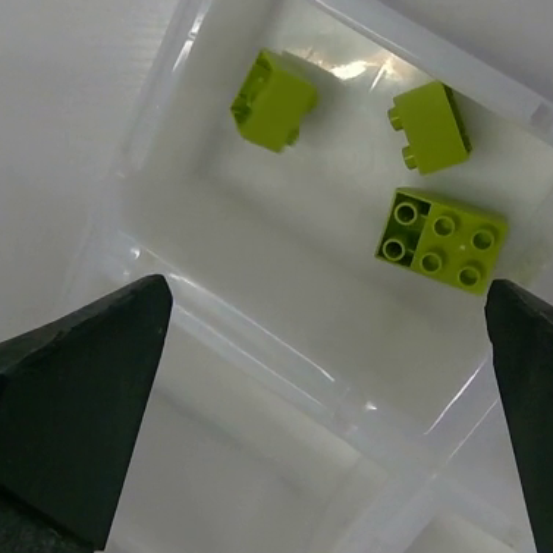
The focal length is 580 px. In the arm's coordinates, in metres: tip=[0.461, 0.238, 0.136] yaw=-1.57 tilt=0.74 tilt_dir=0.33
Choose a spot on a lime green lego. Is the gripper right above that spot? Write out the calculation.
Lime green lego: at (443, 238)
Where the gripper would land: (398, 226)
Offset right in the image ≈ 0.019 m
Offset up in the image ≈ -0.003 m
Image right, in the arm's axes = (cos(yaw), sin(yaw)) = (cos(-1.57), sin(-1.57)) = (0.001, -1.000)
Image up, in the arm's axes = (-sin(yaw), cos(yaw)) = (1.000, 0.001)
Move = offset right × image right + offset up × image up = 0.019 × (0.001, -1.000) + (-0.003) × (1.000, 0.001) = (-0.003, -0.019) m
New position = tip + move = (0.461, 0.238) + (-0.003, -0.019) = (0.458, 0.219) m
Length of the move = √((-0.003)² + (-0.019)²) = 0.019 m
Lined up (within 0.02 m)? 0.019 < 0.02, so yes
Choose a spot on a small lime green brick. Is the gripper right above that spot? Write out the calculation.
Small lime green brick: at (424, 112)
Where the gripper would land: (398, 226)
Offset right in the image ≈ 0.012 m
Offset up in the image ≈ 0.046 m
Image right, in the arm's axes = (cos(yaw), sin(yaw)) = (cos(-1.57), sin(-1.57)) = (0.001, -1.000)
Image up, in the arm's axes = (-sin(yaw), cos(yaw)) = (1.000, 0.001)
Move = offset right × image right + offset up × image up = 0.012 × (0.001, -1.000) + 0.046 × (1.000, 0.001) = (0.046, -0.012) m
New position = tip + move = (0.461, 0.238) + (0.046, -0.012) = (0.507, 0.226) m
Length of the move = √(0.046² + (-0.012)²) = 0.048 m
Lined up (within 0.02 m)? 0.048 ≥ 0.02, so no
